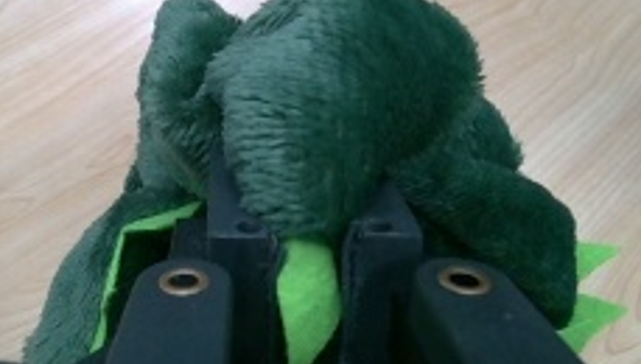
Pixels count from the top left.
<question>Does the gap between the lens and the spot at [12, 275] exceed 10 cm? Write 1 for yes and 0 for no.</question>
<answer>1</answer>
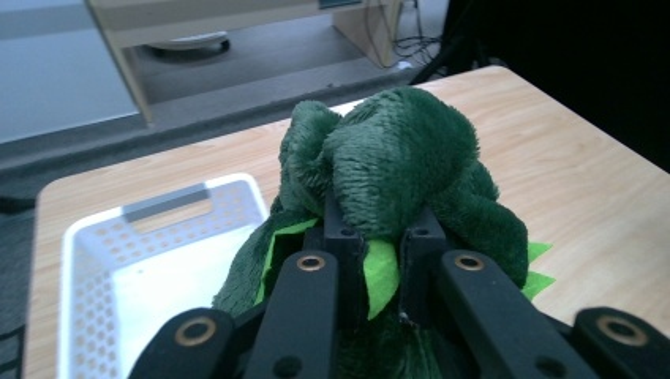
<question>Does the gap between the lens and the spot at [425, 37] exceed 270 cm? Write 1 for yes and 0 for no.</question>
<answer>0</answer>
